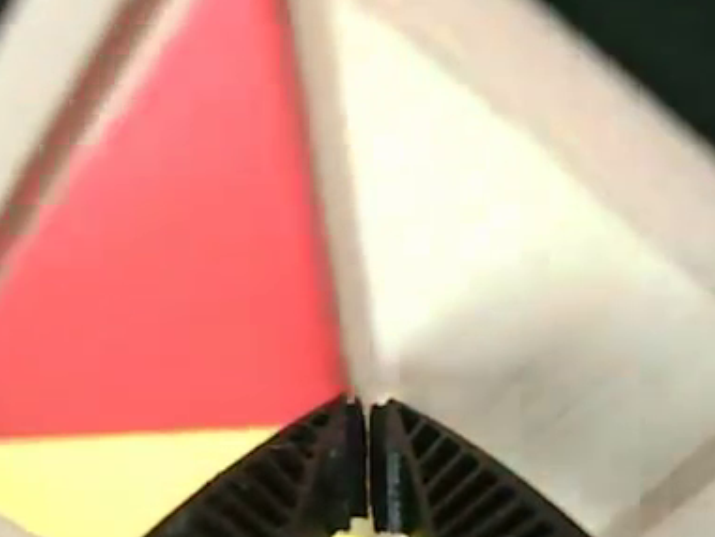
Compute the norm of the vector from the red triangle @ (147,267) to the bare tray floor @ (524,325). Use m. Number only.
=> 0.056
Could you estimate how far the bare tray floor @ (524,325) is from the camera in m? Number only.
=> 0.127
What's the additional depth of the yellow triangle @ (57,487) compared with the red triangle @ (147,267) in m? Number only.
=> 0.020
From the camera, how far is point (132,282) in m? Number only.
=> 0.127
How far from the camera would you say point (74,29) is in m? Number only.
=> 0.111
I want to know how far point (558,21) is from the camera. Use m. Number only.
=> 0.107
